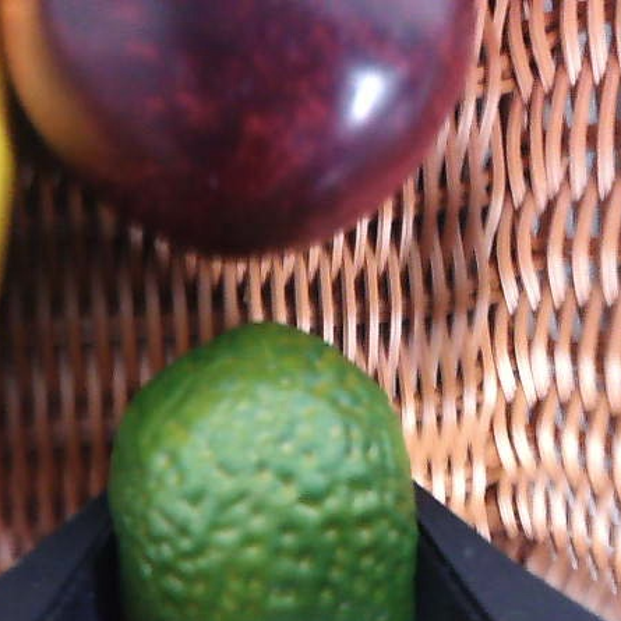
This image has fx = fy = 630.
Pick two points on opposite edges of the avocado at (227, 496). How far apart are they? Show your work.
True size: about 4.4 cm
Opposite edges: (109, 496), (415, 496)
Apparent size = 415 - 109 = 306 px
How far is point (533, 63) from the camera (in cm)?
13.5
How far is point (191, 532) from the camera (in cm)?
8.0
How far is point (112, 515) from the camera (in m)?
0.09
